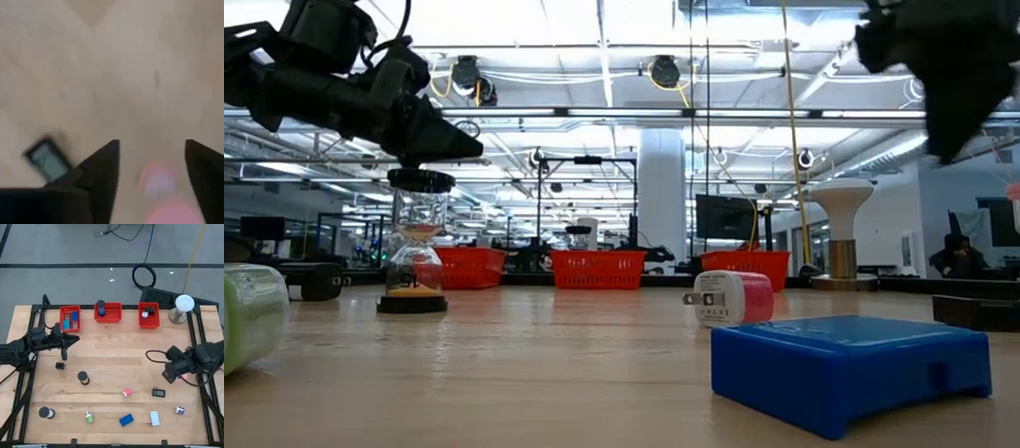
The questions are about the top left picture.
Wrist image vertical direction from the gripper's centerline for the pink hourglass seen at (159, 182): down
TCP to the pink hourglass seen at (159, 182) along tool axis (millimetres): 98
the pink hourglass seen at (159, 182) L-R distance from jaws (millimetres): 20 to the right
